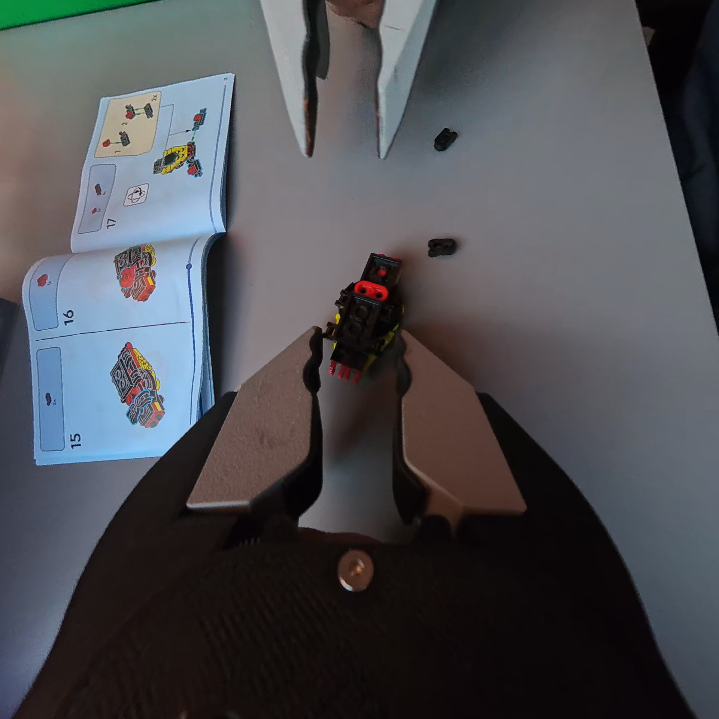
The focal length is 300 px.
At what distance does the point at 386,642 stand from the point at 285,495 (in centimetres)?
3.4

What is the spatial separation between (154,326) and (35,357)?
0.073 m

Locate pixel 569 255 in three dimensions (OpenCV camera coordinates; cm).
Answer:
(10.8, -5.3, 15.5)

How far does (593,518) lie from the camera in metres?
0.061

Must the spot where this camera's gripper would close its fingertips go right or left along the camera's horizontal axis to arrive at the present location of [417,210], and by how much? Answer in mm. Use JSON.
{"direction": "right", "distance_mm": 34}

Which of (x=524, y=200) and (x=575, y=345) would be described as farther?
(x=524, y=200)

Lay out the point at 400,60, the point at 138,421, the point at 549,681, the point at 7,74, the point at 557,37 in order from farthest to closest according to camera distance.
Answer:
the point at 7,74, the point at 557,37, the point at 138,421, the point at 400,60, the point at 549,681

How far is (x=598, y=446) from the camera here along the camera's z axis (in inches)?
5.22

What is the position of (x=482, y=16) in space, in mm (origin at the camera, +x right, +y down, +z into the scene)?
(82, -229, 201)

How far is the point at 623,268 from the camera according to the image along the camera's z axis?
15.0 centimetres

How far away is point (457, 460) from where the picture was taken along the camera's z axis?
2.86 inches

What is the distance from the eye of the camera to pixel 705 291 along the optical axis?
5.62 inches

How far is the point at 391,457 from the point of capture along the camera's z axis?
0.142 meters

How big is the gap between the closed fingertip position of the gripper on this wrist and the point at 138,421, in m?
0.121

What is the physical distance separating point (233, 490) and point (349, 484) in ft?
0.278

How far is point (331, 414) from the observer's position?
150 millimetres

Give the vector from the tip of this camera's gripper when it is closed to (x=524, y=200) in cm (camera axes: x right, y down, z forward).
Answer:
(9.1, -7.2, 1.3)

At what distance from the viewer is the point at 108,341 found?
15.7 centimetres

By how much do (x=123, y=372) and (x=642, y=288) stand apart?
26.2 cm

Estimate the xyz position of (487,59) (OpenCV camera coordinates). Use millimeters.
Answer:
(81, -191, 192)

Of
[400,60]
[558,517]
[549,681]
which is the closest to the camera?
[549,681]

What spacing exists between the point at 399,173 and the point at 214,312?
13.6cm

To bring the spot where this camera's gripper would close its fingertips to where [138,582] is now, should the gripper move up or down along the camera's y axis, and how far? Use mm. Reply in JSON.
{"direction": "down", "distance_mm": 53}

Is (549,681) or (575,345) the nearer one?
(549,681)

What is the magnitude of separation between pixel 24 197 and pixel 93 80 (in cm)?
10.9

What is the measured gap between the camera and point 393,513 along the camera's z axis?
136 millimetres

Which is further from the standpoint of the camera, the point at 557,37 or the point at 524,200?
the point at 557,37
